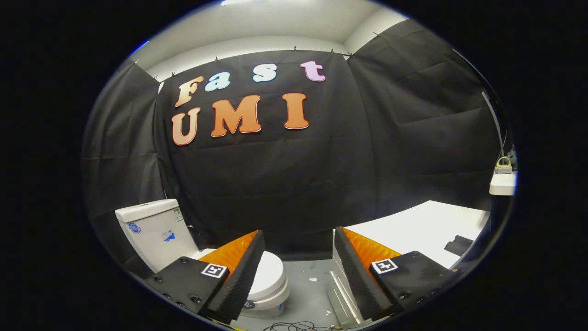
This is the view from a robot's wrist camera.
point (x=400, y=90) further than 59 inches from cam
no
point (x=338, y=209) further than 30 inches from cam
yes
point (x=295, y=161) further than 21 inches from cam
yes
point (x=362, y=194) further than 91 inches from cam
no
point (x=279, y=98) further than 70 inches from cam
no
